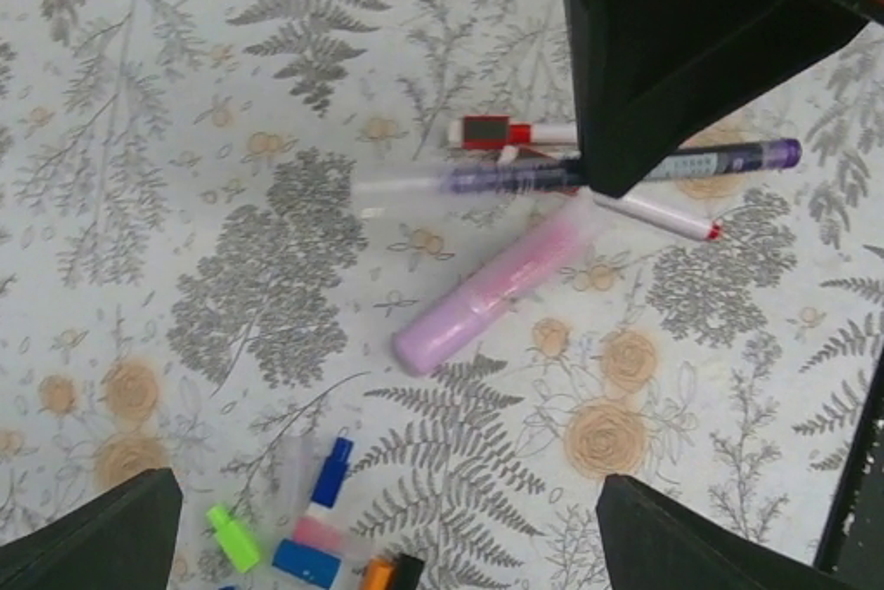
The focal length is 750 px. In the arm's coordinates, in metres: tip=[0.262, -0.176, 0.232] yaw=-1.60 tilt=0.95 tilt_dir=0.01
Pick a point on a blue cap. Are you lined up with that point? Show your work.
Blue cap: pixel (335, 467)
Going straight down, the gripper lands at: (424, 466)
Offset right in the picture ≈ -0.042 m
Offset up in the picture ≈ -0.001 m
Picture right, in the arm's axes = (cos(yaw), sin(yaw)) = (cos(-1.60), sin(-1.60)) = (-0.029, -1.000)
Picture up, in the arm's axes = (-sin(yaw), cos(yaw)) = (1.000, -0.029)
Move = offset right · picture right + offset up · picture up = -0.042 · (-0.029, -1.000) + (-0.001) · (1.000, -0.029) = (0.000, 0.042) m
Target = tip + move = (0.262, -0.176) + (0.000, 0.042) = (0.262, -0.134) m
Distance to move = √(0.000² + 0.042²) = 0.042 m
Lined up (within 0.02 m)? 0.042 ≥ 0.02, so no
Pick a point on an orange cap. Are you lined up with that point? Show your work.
Orange cap: pixel (380, 568)
Going straight down, the gripper lands at: (424, 466)
Offset right in the picture ≈ -0.021 m
Offset up in the picture ≈ -0.050 m
Picture right, in the arm's axes = (cos(yaw), sin(yaw)) = (cos(-1.60), sin(-1.60)) = (-0.029, -1.000)
Picture up, in the arm's axes = (-sin(yaw), cos(yaw)) = (1.000, -0.029)
Move = offset right · picture right + offset up · picture up = -0.021 · (-0.029, -1.000) + (-0.050) · (1.000, -0.029) = (-0.049, 0.022) m
Target = tip + move = (0.262, -0.176) + (-0.049, 0.022) = (0.213, -0.154) m
Distance to move = √((-0.049)² + 0.022²) = 0.054 m
Lined up (within 0.02 m)? 0.054 ≥ 0.02, so no
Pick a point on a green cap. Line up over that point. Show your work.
Green cap: pixel (233, 537)
Going straight down, the gripper lands at: (424, 466)
Offset right in the picture ≈ -0.092 m
Offset up in the picture ≈ -0.035 m
Picture right, in the arm's axes = (cos(yaw), sin(yaw)) = (cos(-1.60), sin(-1.60)) = (-0.029, -1.000)
Picture up, in the arm's axes = (-sin(yaw), cos(yaw)) = (1.000, -0.029)
Move = offset right · picture right + offset up · picture up = -0.092 · (-0.029, -1.000) + (-0.035) · (1.000, -0.029) = (-0.032, 0.093) m
Target = tip + move = (0.262, -0.176) + (-0.032, 0.093) = (0.230, -0.083) m
Distance to move = √((-0.032)² + 0.093²) = 0.098 m
Already lined up (within 0.02 m)? 0.098 ≥ 0.02, so no
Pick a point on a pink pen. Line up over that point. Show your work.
Pink pen: pixel (467, 311)
Going straight down, the gripper lands at: (424, 466)
Offset right in the picture ≈ 0.021 m
Offset up in the picture ≈ 0.073 m
Picture right, in the arm's axes = (cos(yaw), sin(yaw)) = (cos(-1.60), sin(-1.60)) = (-0.029, -1.000)
Picture up, in the arm's axes = (-sin(yaw), cos(yaw)) = (1.000, -0.029)
Move = offset right · picture right + offset up · picture up = 0.021 · (-0.029, -1.000) + 0.073 · (1.000, -0.029) = (0.072, -0.023) m
Target = tip + move = (0.262, -0.176) + (0.072, -0.023) = (0.334, -0.199) m
Distance to move = √(0.072² + (-0.023)²) = 0.076 m
Already lined up (within 0.02 m)? 0.076 ≥ 0.02, so no
